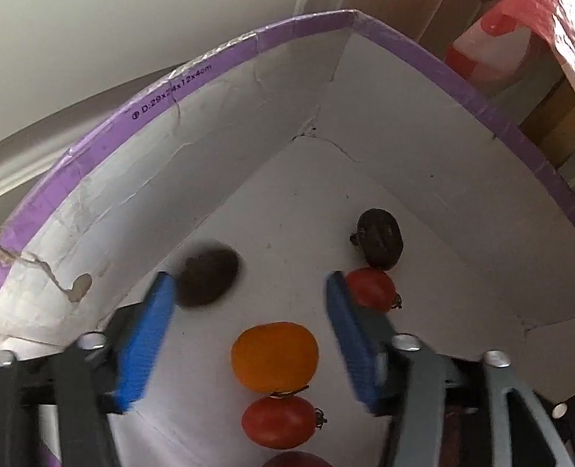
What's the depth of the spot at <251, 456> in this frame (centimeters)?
about 16.1 centimeters
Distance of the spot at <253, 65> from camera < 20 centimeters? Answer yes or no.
yes
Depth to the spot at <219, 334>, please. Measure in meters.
about 0.184 meters
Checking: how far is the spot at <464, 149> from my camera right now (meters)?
about 0.181 meters
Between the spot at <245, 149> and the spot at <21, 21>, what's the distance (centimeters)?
about 14.6 centimeters
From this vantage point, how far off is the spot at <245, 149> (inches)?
about 7.6 inches
